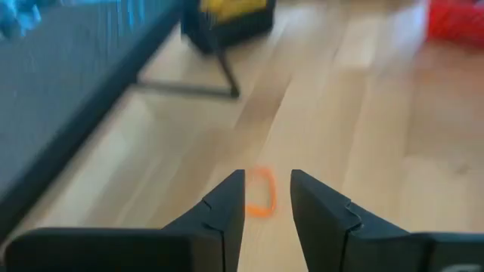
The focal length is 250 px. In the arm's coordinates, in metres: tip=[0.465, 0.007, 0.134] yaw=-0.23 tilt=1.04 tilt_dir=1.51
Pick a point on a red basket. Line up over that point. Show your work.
Red basket: at (456, 16)
Spot straight below the gripper: (298, 253)
Gap right in the image ≈ 0.197 m
Gap up in the image ≈ 0.205 m
Image right, in the arm's axes = (cos(yaw), sin(yaw)) = (cos(-0.23), sin(-0.23)) = (0.974, -0.228)
Image up, in the arm's axes = (-sin(yaw), cos(yaw)) = (0.228, 0.974)
Move = gap right × image right + gap up × image up = 0.197 × (0.974, -0.228) + 0.205 × (0.228, 0.974) = (0.239, 0.155) m
New position = tip + move = (0.465, 0.007) + (0.239, 0.155) = (0.704, 0.162) m
Length of the move = √(0.239² + 0.155²) = 0.285 m
Lined up to begin with (within 0.02 m)? 0.285 ≥ 0.02, so no
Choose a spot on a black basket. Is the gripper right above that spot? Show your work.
Black basket: at (249, 26)
Spot straight below the gripper: (298, 253)
Gap right in the image ≈ -0.027 m
Gap up in the image ≈ 0.322 m
Image right, in the arm's axes = (cos(yaw), sin(yaw)) = (cos(-0.23), sin(-0.23)) = (0.974, -0.228)
Image up, in the arm's axes = (-sin(yaw), cos(yaw)) = (0.228, 0.974)
Move = gap right × image right + gap up × image up = -0.027 × (0.974, -0.228) + 0.322 × (0.228, 0.974) = (0.047, 0.320) m
New position = tip + move = (0.465, 0.007) + (0.047, 0.320) = (0.512, 0.327) m
Length of the move = √(0.047² + 0.320²) = 0.323 m
Lined up (within 0.02 m)? 0.323 ≥ 0.02, so no
